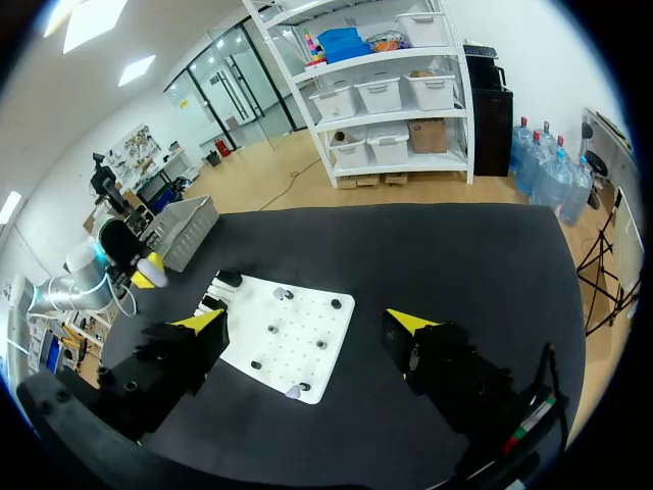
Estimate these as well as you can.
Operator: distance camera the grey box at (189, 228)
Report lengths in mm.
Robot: ~520 millimetres
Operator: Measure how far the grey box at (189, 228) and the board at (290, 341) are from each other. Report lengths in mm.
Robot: ~427 millimetres
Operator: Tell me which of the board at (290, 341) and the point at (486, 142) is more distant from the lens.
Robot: the point at (486, 142)
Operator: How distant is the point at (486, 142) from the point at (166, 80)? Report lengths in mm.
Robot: ~5505 millimetres
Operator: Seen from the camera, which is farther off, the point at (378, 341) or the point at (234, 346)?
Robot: the point at (234, 346)
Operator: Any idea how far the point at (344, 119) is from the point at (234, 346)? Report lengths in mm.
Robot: ~1508 millimetres
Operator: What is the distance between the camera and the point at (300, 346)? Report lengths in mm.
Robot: ~266 millimetres
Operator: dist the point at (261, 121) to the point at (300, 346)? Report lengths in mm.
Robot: ~4001 millimetres
